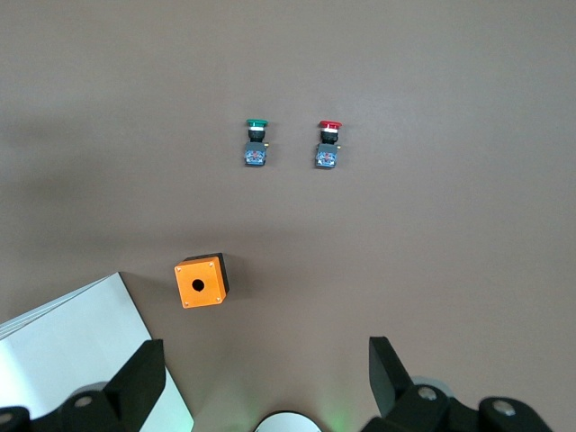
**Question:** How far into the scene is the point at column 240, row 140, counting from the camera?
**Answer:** Maybe 62.7 cm.

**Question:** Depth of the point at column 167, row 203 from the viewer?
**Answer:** The camera is 65.3 cm from the point at column 167, row 203.

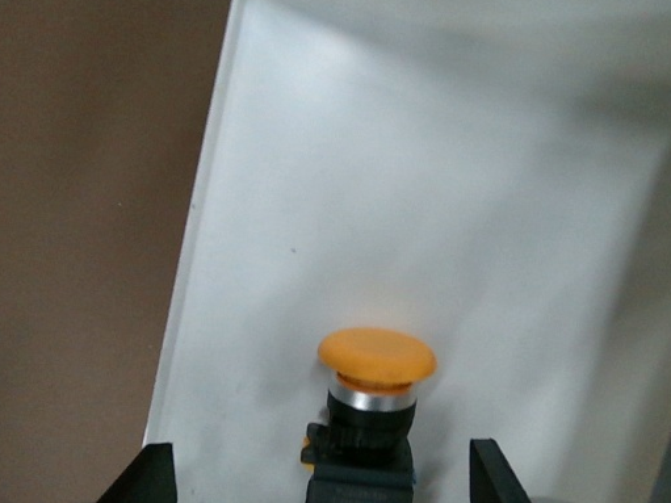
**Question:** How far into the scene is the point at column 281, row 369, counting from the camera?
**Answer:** Maybe 25.3 cm.

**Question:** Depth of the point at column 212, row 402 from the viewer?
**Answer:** The camera is 25.5 cm from the point at column 212, row 402.

